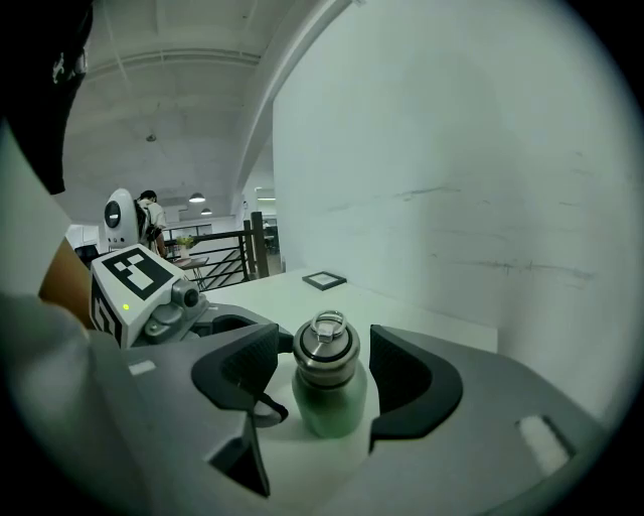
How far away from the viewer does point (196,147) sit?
about 246.1 centimeters

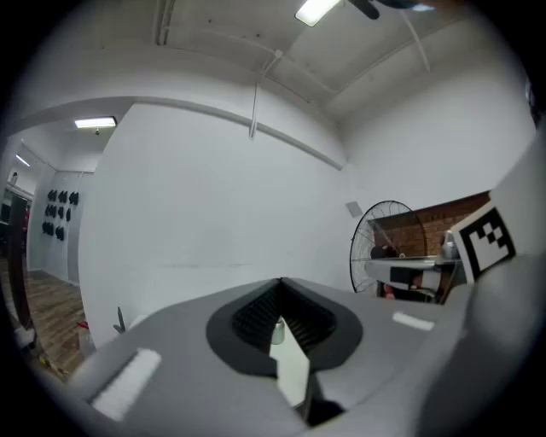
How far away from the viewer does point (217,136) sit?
about 80.8 centimeters

